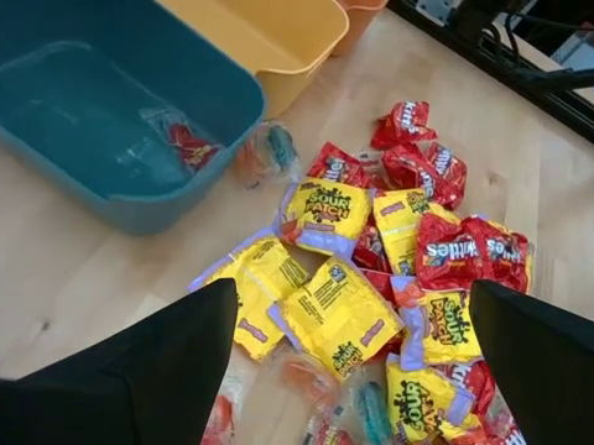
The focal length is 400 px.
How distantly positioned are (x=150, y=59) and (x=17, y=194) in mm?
144

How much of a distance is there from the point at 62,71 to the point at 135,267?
0.600ft

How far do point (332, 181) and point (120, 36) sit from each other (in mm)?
213

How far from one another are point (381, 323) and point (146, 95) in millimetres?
276

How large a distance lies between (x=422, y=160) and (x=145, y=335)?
0.391 m

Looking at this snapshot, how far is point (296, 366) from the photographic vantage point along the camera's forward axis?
28.0 centimetres

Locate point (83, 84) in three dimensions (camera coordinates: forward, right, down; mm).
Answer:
(344, -176, -114)

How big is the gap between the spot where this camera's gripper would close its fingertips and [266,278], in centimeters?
20.0

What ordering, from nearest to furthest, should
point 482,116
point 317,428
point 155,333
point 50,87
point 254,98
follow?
point 155,333 → point 317,428 → point 254,98 → point 50,87 → point 482,116

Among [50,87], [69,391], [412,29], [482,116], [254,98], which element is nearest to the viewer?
[69,391]

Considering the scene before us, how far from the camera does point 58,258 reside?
0.279m

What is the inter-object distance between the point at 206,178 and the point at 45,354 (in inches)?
5.63

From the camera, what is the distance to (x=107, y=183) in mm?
313

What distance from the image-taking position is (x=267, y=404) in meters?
0.273

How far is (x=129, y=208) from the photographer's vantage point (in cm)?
25.0

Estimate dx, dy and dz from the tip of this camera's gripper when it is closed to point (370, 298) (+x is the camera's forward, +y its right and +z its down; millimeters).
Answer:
(196, 39, 38)

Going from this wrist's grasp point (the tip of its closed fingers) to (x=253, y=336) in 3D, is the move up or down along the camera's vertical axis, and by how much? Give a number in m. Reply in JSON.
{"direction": "down", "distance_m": 0.061}

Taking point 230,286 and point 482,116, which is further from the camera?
point 482,116

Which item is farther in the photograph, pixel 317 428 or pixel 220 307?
pixel 317 428

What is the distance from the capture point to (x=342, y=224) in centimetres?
33.0

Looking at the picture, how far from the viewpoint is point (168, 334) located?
0.242 ft

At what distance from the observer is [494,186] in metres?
0.473

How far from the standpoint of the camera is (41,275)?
0.271m

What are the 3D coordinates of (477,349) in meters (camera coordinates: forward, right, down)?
(0.307, 0.143, 0.101)

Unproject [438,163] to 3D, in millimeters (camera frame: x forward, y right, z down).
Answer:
(425, 154, -64)

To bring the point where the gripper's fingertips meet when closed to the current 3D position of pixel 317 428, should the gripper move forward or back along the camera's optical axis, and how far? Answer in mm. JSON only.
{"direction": "forward", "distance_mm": 163}

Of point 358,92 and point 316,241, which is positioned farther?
point 358,92
